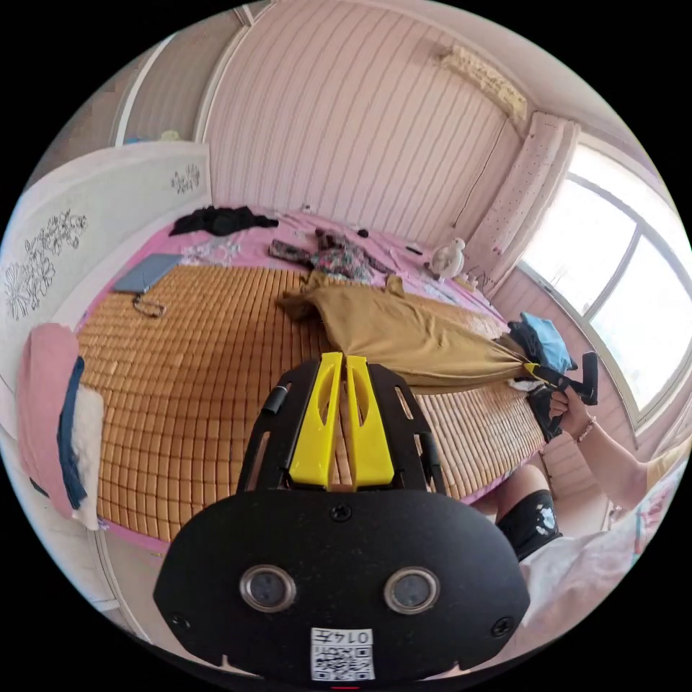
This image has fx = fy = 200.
depth of the spot at pixel (234, 205)
Report lengths in m. Number only. 1.263
Nearer to camera: the spot at pixel (357, 180), or the spot at pixel (184, 459)? spot at pixel (184, 459)
How far away does the spot at pixel (233, 205) sit from the point where this was shot? Report lengths in m. Number only. 1.257
